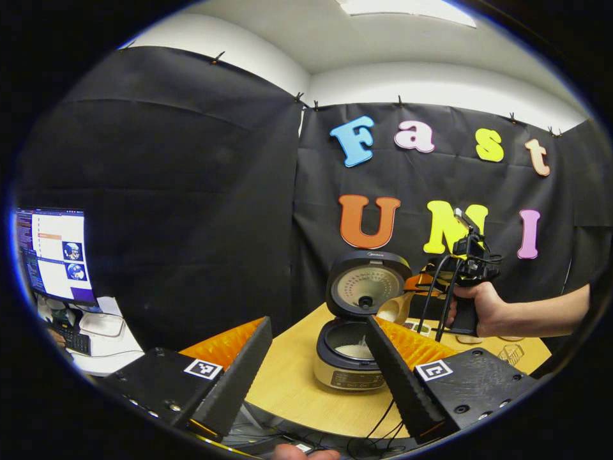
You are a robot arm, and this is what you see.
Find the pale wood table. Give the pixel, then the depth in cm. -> (x=290, y=383), 37.3 cm
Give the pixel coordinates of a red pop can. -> I can't answer that: there isn't a red pop can in the photo.
